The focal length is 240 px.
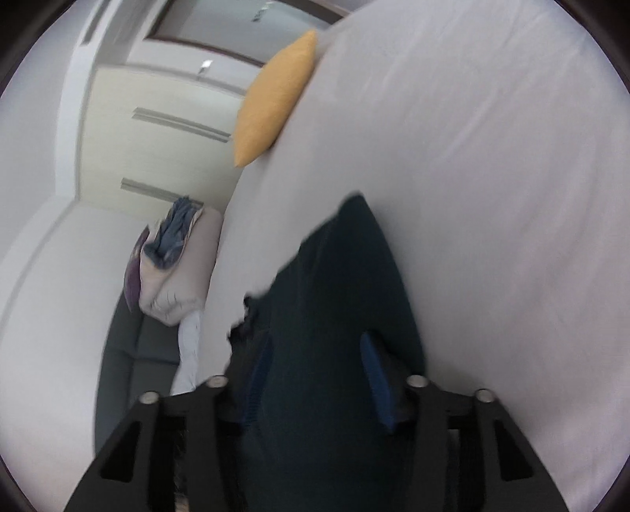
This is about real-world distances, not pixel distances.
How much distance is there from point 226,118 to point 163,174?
77.3cm

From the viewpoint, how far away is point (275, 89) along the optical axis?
0.421 meters

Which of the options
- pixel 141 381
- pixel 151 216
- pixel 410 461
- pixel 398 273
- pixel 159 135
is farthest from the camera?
pixel 151 216

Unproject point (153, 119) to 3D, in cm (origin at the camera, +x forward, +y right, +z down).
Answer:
(145.6, -144.3, -134.4)

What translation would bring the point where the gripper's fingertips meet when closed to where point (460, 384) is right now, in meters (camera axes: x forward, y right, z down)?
(-0.056, 0.053, 0.006)

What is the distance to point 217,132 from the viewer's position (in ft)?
5.740

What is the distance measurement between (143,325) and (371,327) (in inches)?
63.30

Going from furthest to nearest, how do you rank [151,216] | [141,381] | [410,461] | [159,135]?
[151,216]
[159,135]
[141,381]
[410,461]

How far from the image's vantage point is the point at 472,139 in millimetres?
81

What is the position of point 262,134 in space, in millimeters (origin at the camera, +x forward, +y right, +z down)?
(454, -117, -297)

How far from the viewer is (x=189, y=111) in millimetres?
1557

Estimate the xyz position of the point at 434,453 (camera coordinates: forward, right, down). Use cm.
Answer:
(4.3, 3.0, 4.6)

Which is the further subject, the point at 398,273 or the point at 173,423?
the point at 398,273

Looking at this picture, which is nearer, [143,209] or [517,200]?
[517,200]

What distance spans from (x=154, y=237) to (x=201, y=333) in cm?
53.0

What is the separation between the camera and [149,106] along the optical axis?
1367mm

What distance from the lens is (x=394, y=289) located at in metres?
0.110

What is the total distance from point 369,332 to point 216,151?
2248 mm

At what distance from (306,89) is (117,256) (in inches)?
84.24

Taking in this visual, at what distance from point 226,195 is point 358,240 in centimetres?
226.3

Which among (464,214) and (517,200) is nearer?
(517,200)

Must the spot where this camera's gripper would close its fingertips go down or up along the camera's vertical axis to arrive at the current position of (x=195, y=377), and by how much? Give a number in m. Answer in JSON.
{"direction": "down", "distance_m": 0.415}

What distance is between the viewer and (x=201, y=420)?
5.4cm

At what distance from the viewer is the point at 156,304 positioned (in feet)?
3.564

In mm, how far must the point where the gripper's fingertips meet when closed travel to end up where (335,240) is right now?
57

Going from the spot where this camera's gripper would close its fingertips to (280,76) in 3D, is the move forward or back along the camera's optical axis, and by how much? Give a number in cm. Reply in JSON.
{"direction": "forward", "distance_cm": 28.6}

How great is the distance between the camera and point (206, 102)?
1.571 m
